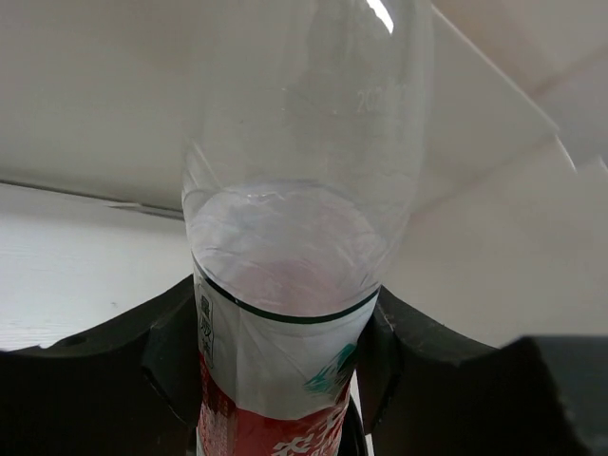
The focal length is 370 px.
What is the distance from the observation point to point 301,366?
0.290ft

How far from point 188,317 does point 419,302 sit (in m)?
0.851

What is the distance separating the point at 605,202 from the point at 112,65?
77.9 centimetres

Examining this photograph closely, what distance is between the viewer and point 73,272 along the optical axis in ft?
1.815

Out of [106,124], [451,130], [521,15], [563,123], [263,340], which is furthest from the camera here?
[563,123]

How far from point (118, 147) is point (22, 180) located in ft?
0.545

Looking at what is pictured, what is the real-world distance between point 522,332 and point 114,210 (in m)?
0.783

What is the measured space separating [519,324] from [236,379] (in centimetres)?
77.7

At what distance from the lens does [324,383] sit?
0.308 ft

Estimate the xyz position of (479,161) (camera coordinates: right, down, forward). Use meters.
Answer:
(0.368, -0.142, 0.747)

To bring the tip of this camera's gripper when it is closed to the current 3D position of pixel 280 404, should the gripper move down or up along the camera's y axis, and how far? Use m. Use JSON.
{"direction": "down", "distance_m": 0.026}

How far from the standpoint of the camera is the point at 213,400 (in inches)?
4.18

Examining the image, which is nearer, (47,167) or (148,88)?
(148,88)

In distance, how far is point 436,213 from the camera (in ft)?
2.859

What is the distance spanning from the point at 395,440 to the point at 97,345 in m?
0.065

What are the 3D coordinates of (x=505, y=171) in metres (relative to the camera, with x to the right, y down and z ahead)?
(0.431, -0.124, 0.762)

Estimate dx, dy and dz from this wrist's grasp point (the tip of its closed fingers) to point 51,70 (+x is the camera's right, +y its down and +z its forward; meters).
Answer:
(-0.259, -0.190, 0.249)

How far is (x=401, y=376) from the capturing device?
7.4cm

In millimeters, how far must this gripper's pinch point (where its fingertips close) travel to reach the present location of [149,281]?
534

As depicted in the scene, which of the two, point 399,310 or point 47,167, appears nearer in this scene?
point 399,310

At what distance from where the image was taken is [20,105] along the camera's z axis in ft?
1.412

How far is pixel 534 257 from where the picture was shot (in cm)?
70.7

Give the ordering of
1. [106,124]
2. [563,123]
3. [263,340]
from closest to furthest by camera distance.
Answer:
[263,340]
[106,124]
[563,123]

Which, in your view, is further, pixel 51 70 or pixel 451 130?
pixel 451 130

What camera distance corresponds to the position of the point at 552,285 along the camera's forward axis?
67.9 cm

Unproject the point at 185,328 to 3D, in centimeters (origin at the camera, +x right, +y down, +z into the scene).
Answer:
(-3.1, 2.7, 10.5)

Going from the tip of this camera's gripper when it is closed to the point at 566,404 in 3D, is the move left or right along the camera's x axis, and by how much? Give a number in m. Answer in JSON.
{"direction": "right", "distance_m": 0.029}
